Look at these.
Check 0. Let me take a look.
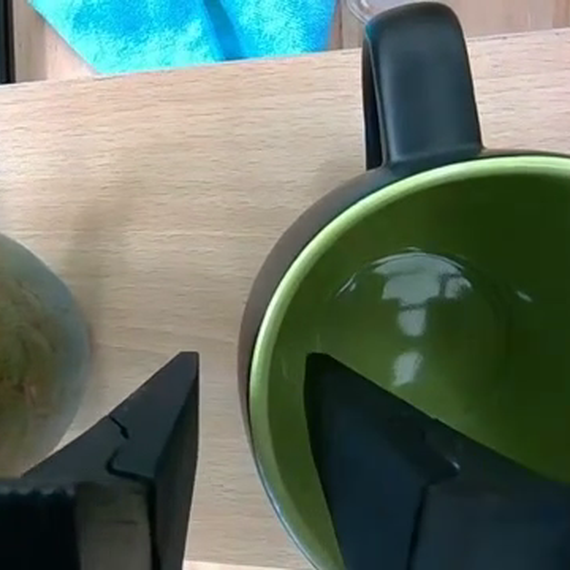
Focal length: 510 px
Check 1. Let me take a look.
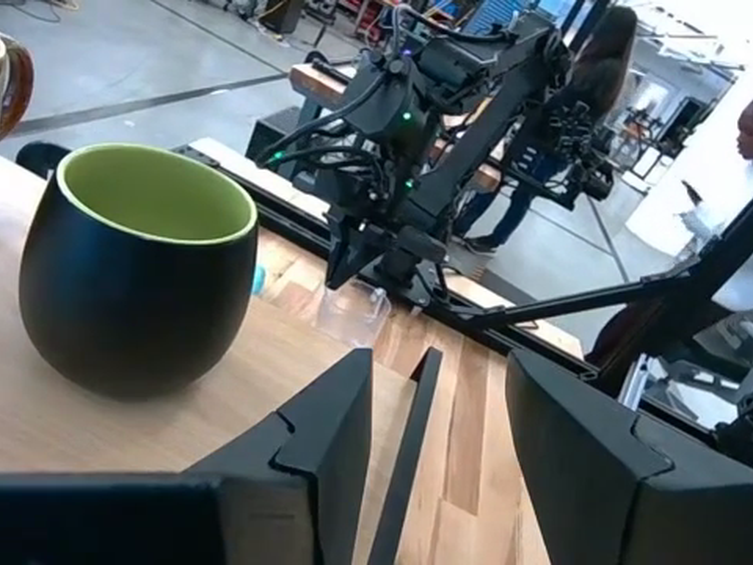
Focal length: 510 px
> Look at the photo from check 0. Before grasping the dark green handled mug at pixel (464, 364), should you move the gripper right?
yes
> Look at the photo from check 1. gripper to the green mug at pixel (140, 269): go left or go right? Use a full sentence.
Relative to the end effector, the green mug at pixel (140, 269) falls on the left.
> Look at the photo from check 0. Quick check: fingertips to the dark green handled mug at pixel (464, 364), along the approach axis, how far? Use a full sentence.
The axial distance from the jaws to the dark green handled mug at pixel (464, 364) is 32 millimeters.
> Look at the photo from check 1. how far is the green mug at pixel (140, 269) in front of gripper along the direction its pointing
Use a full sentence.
The gripper's remaining advance to be level with the green mug at pixel (140, 269) is 102 millimeters.
